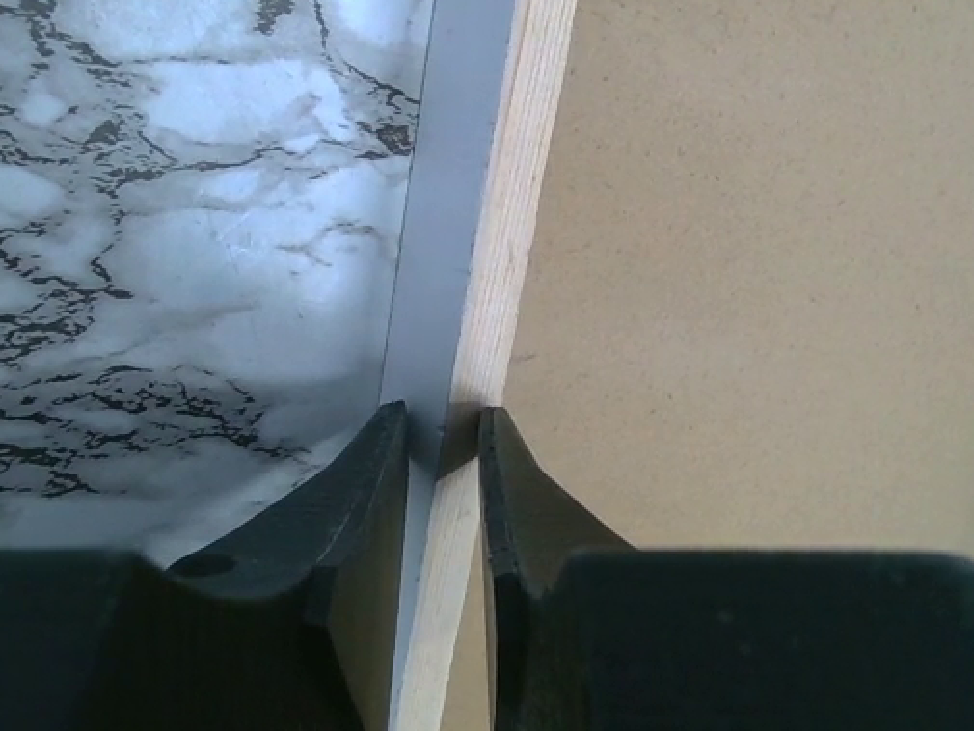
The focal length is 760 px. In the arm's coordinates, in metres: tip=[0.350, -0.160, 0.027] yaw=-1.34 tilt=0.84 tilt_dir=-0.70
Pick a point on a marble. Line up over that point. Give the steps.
Marble: at (137, 78)
Going straight down, the gripper lands at: (442, 423)
Gap right in the image ≈ -0.043 m
Gap up in the image ≈ 0.067 m
Image right, in the arm's axes = (cos(yaw), sin(yaw)) = (cos(-1.34), sin(-1.34)) = (0.229, -0.973)
Image up, in the arm's axes = (-sin(yaw), cos(yaw)) = (0.973, 0.229)
Move = gap right * image right + gap up * image up = -0.043 * (0.229, -0.973) + 0.067 * (0.973, 0.229) = (0.055, 0.057) m
Target = tip + move = (0.350, -0.160) + (0.055, 0.057) = (0.405, -0.103) m
Distance to move = sqrt(0.055^2 + 0.057^2) = 0.079 m
Lined up before moving (within 0.02 m)? 0.079 >= 0.02, so no
